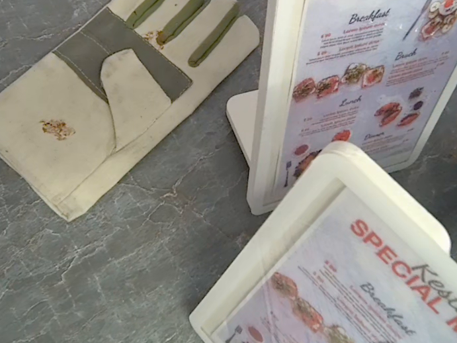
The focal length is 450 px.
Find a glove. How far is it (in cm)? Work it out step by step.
Location: (79, 119)
Opposite edges: (74, 33), (167, 133)
Span in pixels = sqrt((167 - 74)**2 + (133 - 33)**2) = 137 px
Physical span ~ 13.3 cm
Distance from the camera = focal length * physical span / span in pixels = 450 * 13.3 / 137 = 43.7 cm
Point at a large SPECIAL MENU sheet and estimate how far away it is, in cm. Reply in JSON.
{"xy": [391, 17], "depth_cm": 27.7}
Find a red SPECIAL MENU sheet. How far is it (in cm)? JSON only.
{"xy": [352, 293], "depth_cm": 19.5}
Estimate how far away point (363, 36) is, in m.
0.28
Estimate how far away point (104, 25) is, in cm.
44.3
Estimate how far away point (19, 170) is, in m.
0.37
